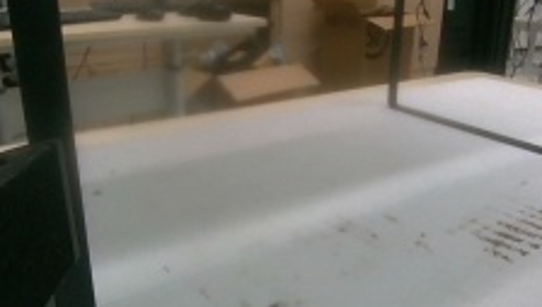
Is it the spot at column 13, row 37 or the spot at column 141, row 93 that's farther from the camera?
Options: the spot at column 13, row 37 | the spot at column 141, row 93
-> the spot at column 141, row 93
the spot at column 344, row 13 further than 200 cm from cam
Options: No | Yes
-> Yes
distance camera the shelf leg @ column 47, row 93
Options: 14.1 cm | 30.3 cm | 6.5 cm | 65.3 cm
-> 14.1 cm
is the spot at column 427, row 187 more distant from the lens than the spot at column 255, row 80
Options: No | Yes
-> No
Based on this photo, what's the distance between the spot at column 141, row 93 and the shelf leg @ column 47, row 93?
Options: 176.0 cm | 295.4 cm
-> 176.0 cm
Guess how far the spot at column 122, row 286 is from the lens.
Options: 12.7 cm | 7.0 cm | 23.1 cm
-> 23.1 cm
